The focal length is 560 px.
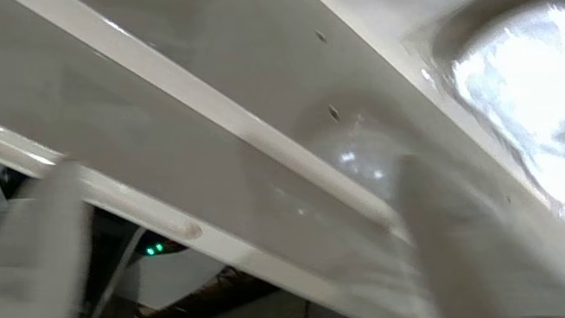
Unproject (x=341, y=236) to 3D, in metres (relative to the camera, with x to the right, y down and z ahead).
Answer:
(0.029, 0.040, 0.298)

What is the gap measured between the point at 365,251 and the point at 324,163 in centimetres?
5.3

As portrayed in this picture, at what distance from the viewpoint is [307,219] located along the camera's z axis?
27.8 cm

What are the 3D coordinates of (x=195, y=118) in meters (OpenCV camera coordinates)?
(-0.038, -0.017, 0.240)

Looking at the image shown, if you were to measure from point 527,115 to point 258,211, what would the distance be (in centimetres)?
29.0

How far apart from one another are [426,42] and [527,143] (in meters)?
0.13

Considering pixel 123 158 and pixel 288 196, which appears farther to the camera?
pixel 288 196

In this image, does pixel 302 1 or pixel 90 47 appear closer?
pixel 90 47

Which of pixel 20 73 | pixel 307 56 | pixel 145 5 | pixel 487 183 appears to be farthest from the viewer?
pixel 487 183

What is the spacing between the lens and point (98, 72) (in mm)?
205

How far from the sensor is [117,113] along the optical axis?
204mm

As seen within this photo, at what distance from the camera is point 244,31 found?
29.8cm

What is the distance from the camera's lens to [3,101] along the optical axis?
0.554 ft

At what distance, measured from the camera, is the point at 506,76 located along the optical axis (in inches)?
16.70

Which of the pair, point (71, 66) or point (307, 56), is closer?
point (71, 66)

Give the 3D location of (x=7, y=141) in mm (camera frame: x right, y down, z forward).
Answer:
(-87, -6, 167)

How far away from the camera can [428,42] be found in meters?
0.44

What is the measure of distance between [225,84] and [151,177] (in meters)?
0.07

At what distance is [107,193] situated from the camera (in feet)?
0.63

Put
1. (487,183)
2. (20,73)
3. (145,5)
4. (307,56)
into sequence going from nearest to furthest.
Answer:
(20,73), (145,5), (307,56), (487,183)

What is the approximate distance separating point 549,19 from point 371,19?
0.11 metres

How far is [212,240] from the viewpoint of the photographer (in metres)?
0.23

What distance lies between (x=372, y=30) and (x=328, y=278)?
218 mm
